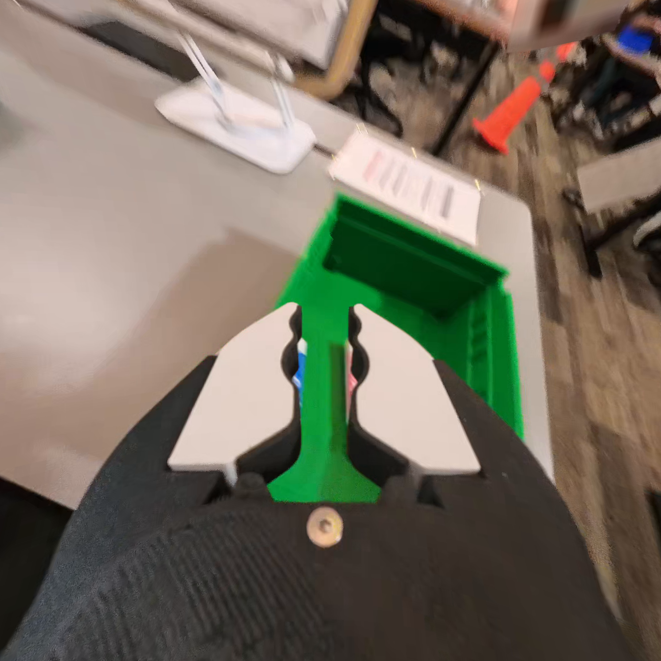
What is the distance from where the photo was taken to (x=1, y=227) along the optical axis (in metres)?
0.302

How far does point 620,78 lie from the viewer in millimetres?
3019

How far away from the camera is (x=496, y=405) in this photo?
0.263 metres

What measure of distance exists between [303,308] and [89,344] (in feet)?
0.702

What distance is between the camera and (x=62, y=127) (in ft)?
1.280

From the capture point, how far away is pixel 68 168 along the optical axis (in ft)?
1.184

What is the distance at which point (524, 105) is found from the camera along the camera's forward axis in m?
2.265

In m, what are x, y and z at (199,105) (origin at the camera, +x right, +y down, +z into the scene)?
(-0.223, -0.386, 0.491)

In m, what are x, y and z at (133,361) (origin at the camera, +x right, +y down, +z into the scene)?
(-0.186, 0.029, 0.277)

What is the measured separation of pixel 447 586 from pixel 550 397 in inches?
63.76

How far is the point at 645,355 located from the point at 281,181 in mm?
2217

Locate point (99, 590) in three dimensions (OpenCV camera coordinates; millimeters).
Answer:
(-34, 38, 43)

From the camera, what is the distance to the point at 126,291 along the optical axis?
12.08 inches

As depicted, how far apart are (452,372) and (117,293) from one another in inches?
13.35

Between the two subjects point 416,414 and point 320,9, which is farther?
point 320,9

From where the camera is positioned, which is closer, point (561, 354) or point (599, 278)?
point (561, 354)

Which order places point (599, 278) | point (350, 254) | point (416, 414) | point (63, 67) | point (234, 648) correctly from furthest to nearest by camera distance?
point (599, 278) → point (63, 67) → point (350, 254) → point (416, 414) → point (234, 648)

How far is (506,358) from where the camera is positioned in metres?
0.277

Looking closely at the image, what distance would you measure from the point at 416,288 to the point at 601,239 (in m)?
2.350

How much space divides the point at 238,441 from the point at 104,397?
25.9 cm

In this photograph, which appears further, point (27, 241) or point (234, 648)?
point (27, 241)

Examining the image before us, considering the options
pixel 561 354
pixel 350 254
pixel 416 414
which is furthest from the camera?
pixel 561 354

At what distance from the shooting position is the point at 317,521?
0.053m
